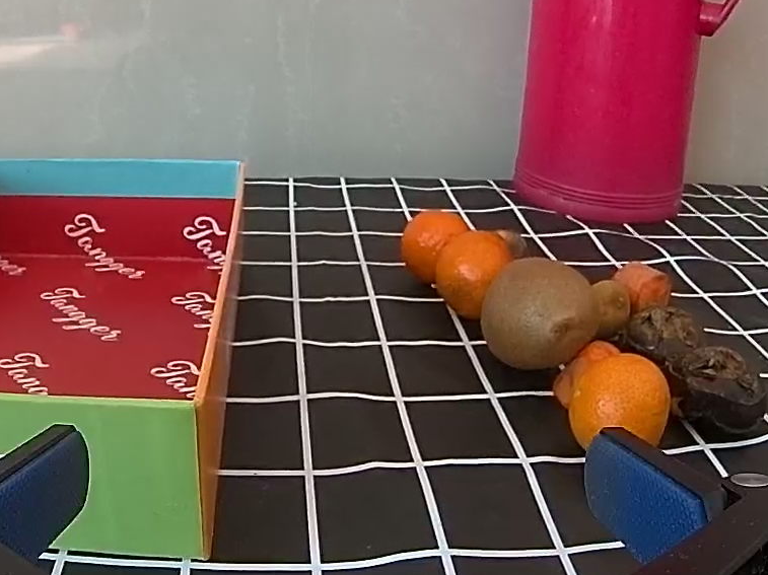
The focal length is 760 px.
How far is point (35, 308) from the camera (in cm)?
35.5
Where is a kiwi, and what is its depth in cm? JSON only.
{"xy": [540, 316], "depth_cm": 29.5}
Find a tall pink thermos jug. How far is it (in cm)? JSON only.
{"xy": [624, 14], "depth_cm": 47.8}
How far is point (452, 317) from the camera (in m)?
0.375
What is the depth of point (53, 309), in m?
0.357
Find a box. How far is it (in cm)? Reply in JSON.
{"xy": [21, 298], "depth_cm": 36.4}
